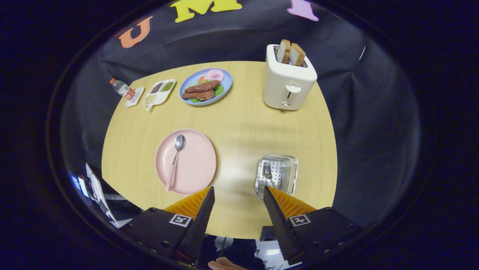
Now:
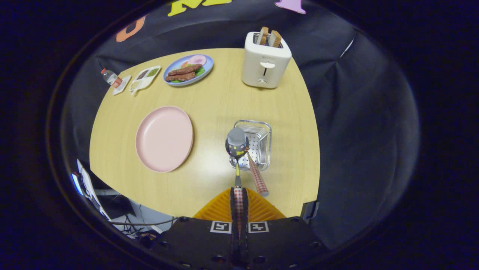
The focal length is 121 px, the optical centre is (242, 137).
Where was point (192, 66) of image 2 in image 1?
[209, 83]
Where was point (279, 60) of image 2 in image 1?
[305, 82]
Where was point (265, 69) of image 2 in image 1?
[289, 92]
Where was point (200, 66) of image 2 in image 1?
[218, 83]
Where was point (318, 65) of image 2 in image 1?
[334, 76]
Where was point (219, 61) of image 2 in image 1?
[237, 77]
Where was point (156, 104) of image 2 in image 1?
[175, 123]
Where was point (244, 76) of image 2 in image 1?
[267, 97]
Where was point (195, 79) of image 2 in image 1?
[215, 99]
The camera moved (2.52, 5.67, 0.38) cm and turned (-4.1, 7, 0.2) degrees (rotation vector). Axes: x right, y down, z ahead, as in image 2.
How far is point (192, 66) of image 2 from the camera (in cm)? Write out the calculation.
In image 1: (209, 83)
Lens distortion: too large to triangulate
Depth by eye ~ 34.1 cm
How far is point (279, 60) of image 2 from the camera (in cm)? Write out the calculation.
In image 1: (305, 82)
Lens distortion: too large to triangulate
Depth by eye ~ 23.2 cm
